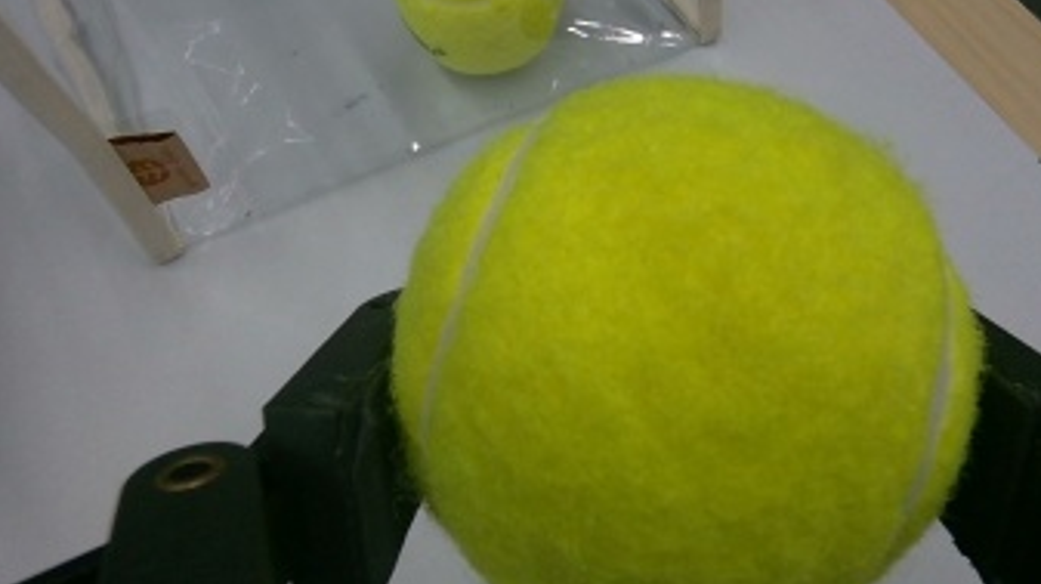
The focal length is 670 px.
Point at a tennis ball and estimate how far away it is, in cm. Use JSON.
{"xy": [687, 344], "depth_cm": 5.9}
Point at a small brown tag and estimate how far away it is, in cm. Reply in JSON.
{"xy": [159, 159], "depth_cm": 20.4}
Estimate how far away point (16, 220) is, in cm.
24.1
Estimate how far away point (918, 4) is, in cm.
36.3
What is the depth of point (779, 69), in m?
0.31
